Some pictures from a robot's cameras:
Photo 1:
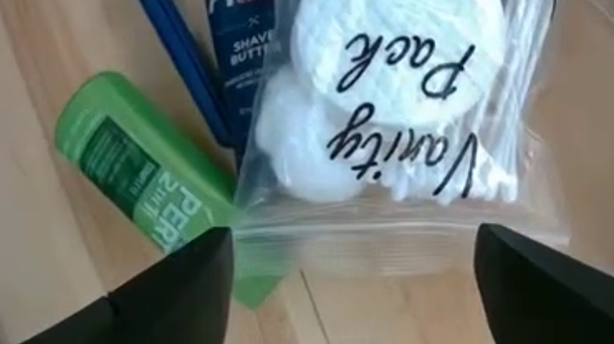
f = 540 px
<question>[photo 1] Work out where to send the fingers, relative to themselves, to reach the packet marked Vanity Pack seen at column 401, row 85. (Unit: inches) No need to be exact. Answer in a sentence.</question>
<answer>Seen from the gripper's frame, the fingertips reach the packet marked Vanity Pack seen at column 401, row 85 by moving 1 inch to the right, 1 inch up and 2 inches forward.</answer>
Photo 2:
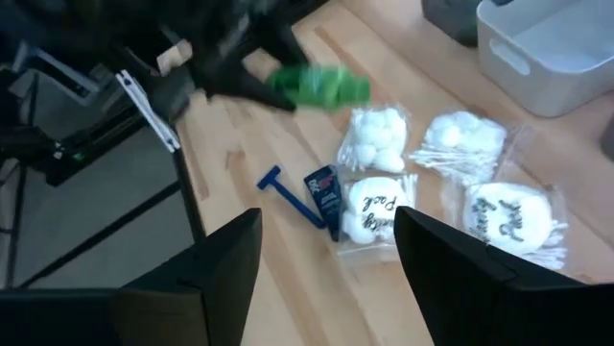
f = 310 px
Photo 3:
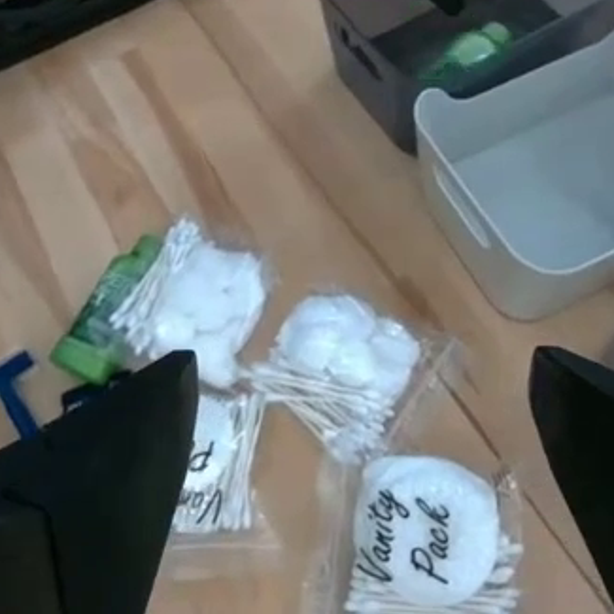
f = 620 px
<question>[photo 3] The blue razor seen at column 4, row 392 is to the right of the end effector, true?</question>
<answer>No</answer>
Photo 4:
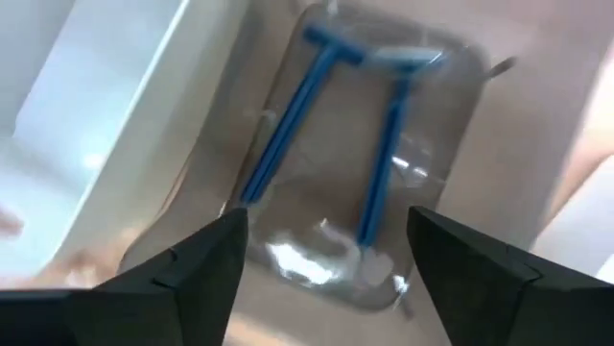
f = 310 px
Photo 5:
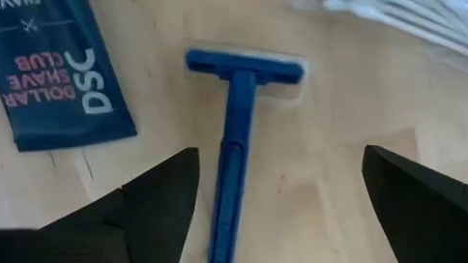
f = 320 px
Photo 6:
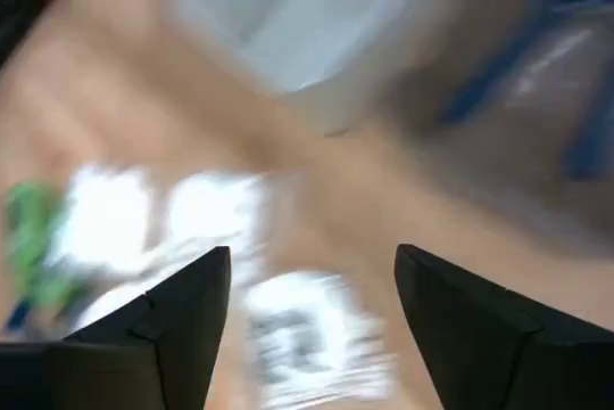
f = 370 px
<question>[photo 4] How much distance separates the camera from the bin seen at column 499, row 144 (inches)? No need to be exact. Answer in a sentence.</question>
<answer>The range from the camera to the bin seen at column 499, row 144 is 7 inches.</answer>
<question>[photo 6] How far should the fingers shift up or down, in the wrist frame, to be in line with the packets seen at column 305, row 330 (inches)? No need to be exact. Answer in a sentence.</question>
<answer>For the arm to point straight at the packets seen at column 305, row 330, its up/down shift in the gripper's own frame is 3 inches down.</answer>
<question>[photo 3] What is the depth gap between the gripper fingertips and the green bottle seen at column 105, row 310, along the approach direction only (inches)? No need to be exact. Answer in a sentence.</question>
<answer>Along where the gripper points, the separation between its tips and the green bottle seen at column 105, row 310 is 10 inches.</answer>
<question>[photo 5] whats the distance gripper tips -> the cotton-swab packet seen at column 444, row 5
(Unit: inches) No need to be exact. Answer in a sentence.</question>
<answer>The gap between the jaw tips and the cotton-swab packet seen at column 444, row 5 is about 3 inches.</answer>
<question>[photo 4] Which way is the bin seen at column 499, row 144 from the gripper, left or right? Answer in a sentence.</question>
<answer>To line up with the bin seen at column 499, row 144, the gripper must shift right.</answer>
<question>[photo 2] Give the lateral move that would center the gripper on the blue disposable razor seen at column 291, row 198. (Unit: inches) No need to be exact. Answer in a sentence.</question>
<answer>Taken left-right from the claw, the blue disposable razor seen at column 291, row 198 is located 1 inch to the left.</answer>
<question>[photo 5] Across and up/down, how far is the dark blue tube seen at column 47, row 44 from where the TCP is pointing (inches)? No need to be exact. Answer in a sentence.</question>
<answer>Centering the claw on the dark blue tube seen at column 47, row 44 means moving it 3 inches to the left and 2 inches up.</answer>
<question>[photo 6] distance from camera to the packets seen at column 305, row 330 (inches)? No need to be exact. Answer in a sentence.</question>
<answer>The packets seen at column 305, row 330 have a depth from the camera of 8 inches.</answer>
